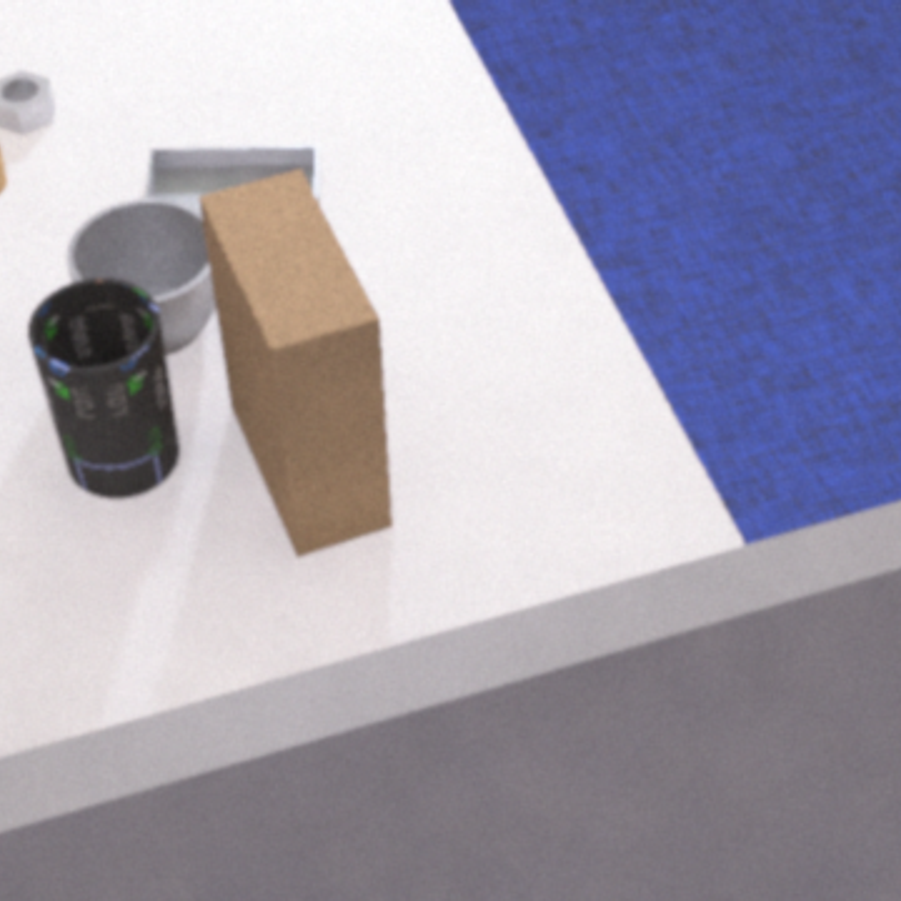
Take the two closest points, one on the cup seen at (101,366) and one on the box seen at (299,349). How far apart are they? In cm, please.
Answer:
3.3
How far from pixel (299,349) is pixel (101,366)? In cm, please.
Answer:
12.6
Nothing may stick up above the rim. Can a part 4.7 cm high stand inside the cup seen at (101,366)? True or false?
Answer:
true
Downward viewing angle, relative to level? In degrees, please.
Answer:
50
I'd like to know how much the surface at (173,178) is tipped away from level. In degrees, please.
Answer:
2
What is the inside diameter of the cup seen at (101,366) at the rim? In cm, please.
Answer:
6.3
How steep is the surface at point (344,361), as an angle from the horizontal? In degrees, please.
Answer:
90
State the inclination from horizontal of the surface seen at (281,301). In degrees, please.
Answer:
0
